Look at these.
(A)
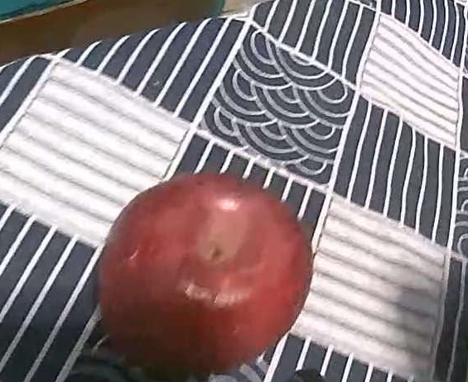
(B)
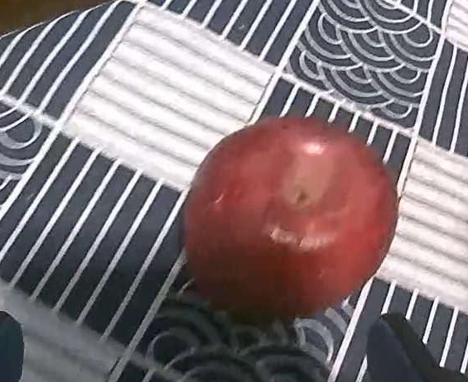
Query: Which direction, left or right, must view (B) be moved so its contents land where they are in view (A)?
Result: left
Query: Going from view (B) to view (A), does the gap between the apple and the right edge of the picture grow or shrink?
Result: grow
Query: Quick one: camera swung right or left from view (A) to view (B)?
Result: left
